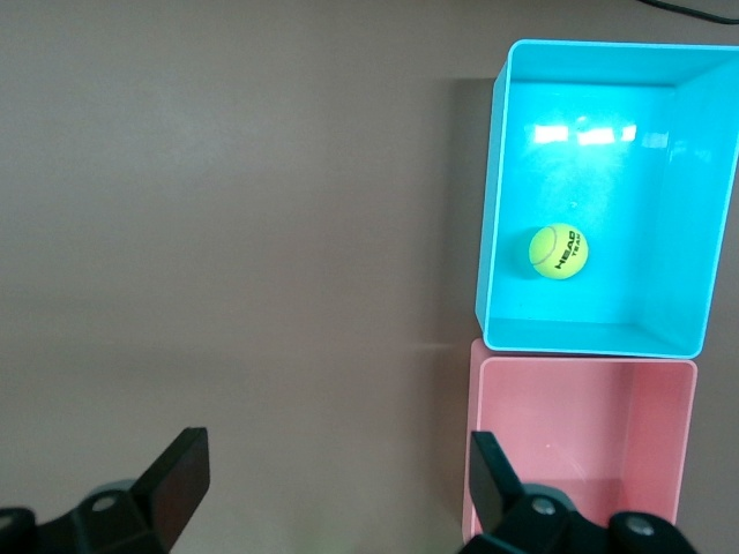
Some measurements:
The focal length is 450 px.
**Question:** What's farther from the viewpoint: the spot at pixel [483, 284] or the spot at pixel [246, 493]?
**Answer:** the spot at pixel [246, 493]

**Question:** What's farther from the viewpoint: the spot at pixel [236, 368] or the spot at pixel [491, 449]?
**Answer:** the spot at pixel [236, 368]

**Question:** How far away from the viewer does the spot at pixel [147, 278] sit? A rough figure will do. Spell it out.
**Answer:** fifty-nine centimetres

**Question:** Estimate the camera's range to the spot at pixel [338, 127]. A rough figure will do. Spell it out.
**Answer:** fifty-five centimetres

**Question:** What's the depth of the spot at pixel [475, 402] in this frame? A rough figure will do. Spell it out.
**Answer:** fifty-four centimetres

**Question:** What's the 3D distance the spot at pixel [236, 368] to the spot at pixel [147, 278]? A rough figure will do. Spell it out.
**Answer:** seventeen centimetres

